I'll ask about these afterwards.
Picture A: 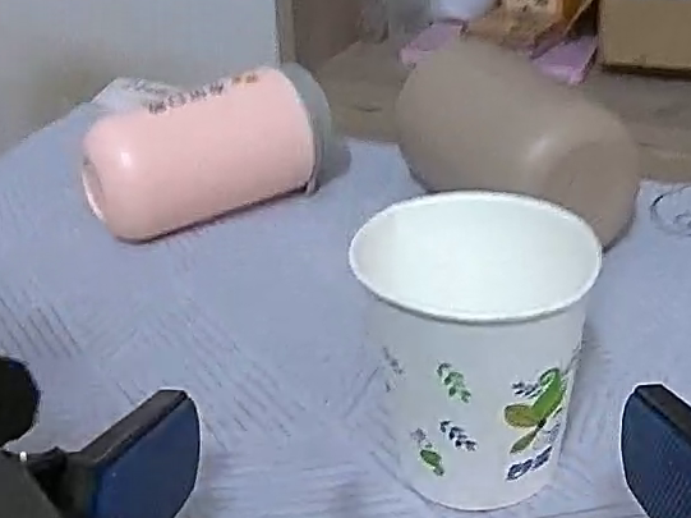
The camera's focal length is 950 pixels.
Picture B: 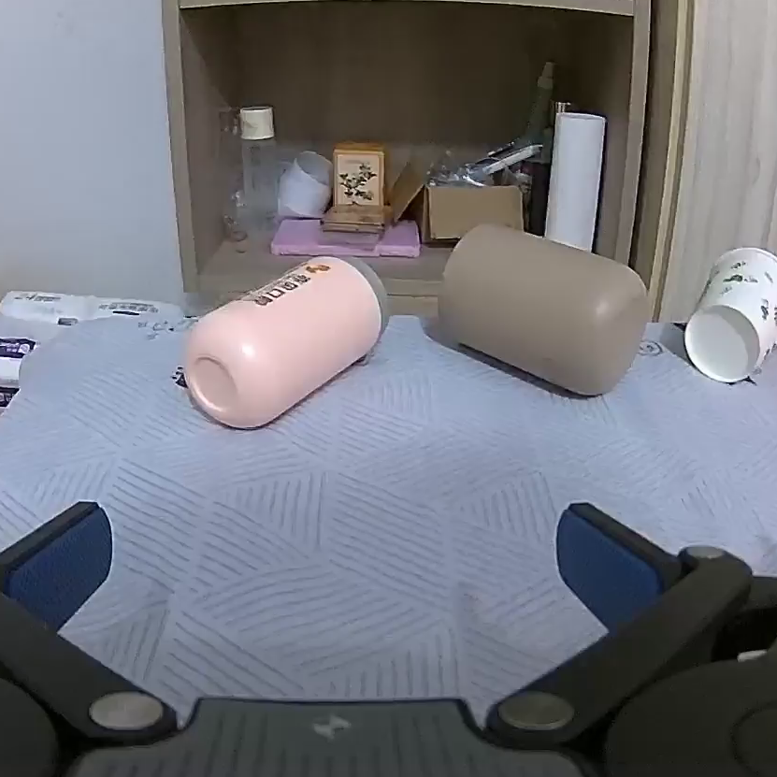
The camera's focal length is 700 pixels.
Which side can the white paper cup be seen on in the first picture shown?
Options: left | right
right
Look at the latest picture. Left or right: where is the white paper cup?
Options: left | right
right
